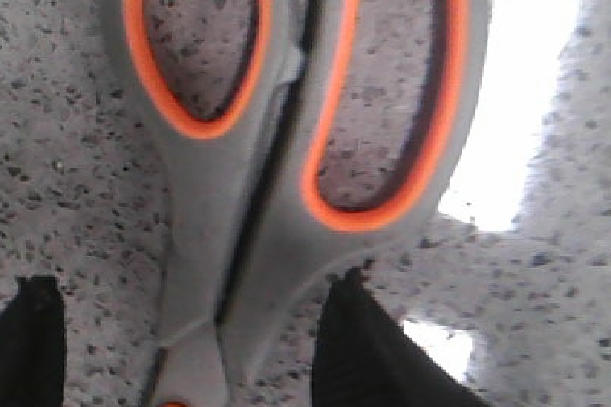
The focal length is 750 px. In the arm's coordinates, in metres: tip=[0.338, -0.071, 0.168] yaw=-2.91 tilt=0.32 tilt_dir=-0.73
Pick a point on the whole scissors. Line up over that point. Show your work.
Whole scissors: at (225, 303)
Spot straight below the gripper: (226, 255)
Gap right in the picture ≈ 0.001 m
Gap up in the picture ≈ -0.010 m
Picture right, in the arm's axes = (cos(yaw), sin(yaw)) = (cos(-2.91), sin(-2.91)) = (-0.973, -0.230)
Picture up, in the arm's axes = (-sin(yaw), cos(yaw)) = (0.230, -0.973)
Move = gap right * picture right + gap up * picture up = 0.001 * (-0.973, -0.230) + (-0.010) * (0.230, -0.973) = (-0.003, 0.010) m
Target = tip + move = (0.338, -0.071) + (-0.003, 0.010) = (0.335, -0.061) m
Length of the move = sqrt((-0.003)^2 + 0.010^2) = 0.010 m
Lined up already (within 0.02 m)? 0.010 < 0.02, so yes
